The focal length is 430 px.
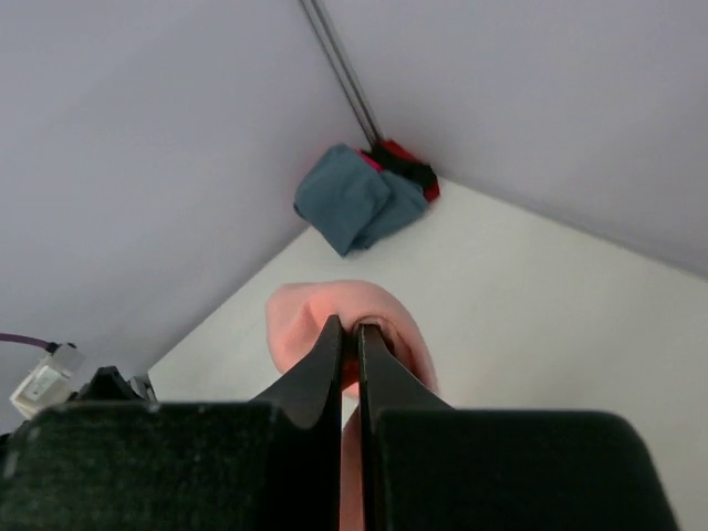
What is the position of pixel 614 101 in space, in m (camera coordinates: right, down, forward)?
(0.285, -0.186, 0.477)

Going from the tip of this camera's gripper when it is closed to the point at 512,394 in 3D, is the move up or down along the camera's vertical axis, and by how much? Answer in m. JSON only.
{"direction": "down", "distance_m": 0.143}

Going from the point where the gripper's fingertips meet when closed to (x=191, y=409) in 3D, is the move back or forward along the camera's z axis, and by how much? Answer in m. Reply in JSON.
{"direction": "back", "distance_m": 0.115}

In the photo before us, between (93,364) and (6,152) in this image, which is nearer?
(6,152)

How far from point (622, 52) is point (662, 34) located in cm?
4.0

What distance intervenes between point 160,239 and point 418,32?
1.884ft

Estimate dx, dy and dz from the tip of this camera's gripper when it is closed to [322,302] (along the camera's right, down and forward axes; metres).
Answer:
(-0.012, -0.005, 0.004)

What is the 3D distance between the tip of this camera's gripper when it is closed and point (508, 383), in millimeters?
472

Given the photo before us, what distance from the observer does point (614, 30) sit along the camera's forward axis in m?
0.42

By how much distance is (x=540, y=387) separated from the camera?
1.767 feet

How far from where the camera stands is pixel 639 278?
573mm

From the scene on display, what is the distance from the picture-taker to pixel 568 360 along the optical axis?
54.5 cm

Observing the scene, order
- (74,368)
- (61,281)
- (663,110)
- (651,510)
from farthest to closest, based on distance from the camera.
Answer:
(61,281) → (663,110) → (74,368) → (651,510)

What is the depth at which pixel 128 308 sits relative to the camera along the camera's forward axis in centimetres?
82.9

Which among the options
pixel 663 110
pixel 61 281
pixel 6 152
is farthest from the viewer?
pixel 61 281

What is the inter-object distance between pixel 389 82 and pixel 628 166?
434mm

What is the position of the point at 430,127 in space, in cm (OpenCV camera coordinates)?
(13.2, -25.7, 79.1)

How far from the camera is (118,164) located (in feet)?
2.36

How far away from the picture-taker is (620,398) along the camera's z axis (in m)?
0.49

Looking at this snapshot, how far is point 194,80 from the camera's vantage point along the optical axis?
2.397 ft

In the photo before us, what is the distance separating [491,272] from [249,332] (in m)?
0.46

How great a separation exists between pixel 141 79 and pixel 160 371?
54.6 centimetres

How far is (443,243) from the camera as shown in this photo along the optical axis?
761mm

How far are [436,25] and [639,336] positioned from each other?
49.0 cm

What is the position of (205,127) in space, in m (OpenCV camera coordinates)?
(-0.276, -0.252, 0.774)

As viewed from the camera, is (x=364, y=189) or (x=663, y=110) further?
(x=364, y=189)

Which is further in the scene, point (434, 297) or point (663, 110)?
point (434, 297)
